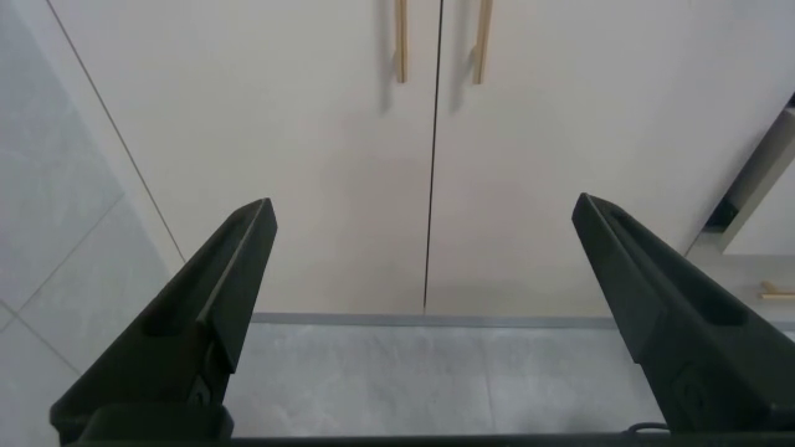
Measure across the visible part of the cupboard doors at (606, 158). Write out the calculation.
True size ≈ 41.3 cm
Edges: (435, 158), (747, 158)
Size in pixels = 747 - 435 = 312 px
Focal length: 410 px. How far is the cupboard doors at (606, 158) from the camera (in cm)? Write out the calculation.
Distance from the camera = focal length · true size / size in pixels = 410 · 41.3 / 312 = 54.3 cm
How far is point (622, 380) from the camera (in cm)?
74.2
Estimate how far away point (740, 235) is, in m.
0.570
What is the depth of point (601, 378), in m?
0.749
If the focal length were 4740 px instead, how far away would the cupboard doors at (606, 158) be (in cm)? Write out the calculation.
Distance from the camera = focal length · true size / size in pixels = 4740 · 41.3 / 312 = 627.4 cm
